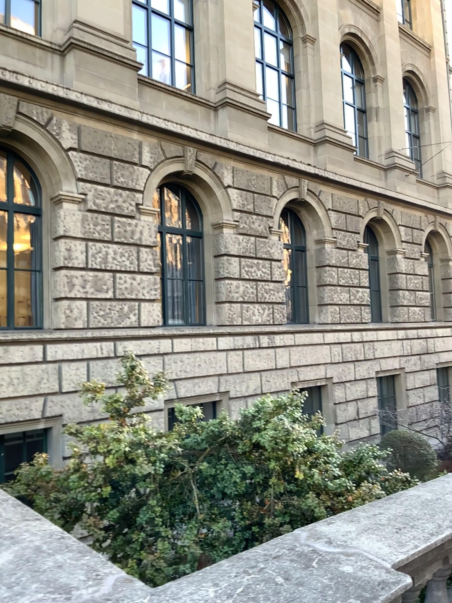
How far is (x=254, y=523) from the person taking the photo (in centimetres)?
282

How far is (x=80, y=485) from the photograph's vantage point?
9.05 ft

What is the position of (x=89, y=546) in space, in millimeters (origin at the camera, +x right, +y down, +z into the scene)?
(-732, 1357, 2711)

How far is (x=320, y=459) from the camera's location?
9.48 feet

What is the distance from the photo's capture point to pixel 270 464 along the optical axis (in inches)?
110

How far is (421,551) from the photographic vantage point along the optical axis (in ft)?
4.82

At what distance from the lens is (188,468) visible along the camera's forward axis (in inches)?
113

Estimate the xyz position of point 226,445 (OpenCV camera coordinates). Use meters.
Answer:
(0.01, 0.93, 3.11)

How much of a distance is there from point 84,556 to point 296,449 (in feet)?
5.25

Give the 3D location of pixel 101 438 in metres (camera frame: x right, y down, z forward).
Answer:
(-0.64, 0.74, 2.59)

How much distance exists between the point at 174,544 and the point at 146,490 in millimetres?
305

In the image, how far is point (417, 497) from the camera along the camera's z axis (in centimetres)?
188

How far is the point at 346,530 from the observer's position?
1551mm

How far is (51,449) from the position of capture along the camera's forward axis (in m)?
3.42
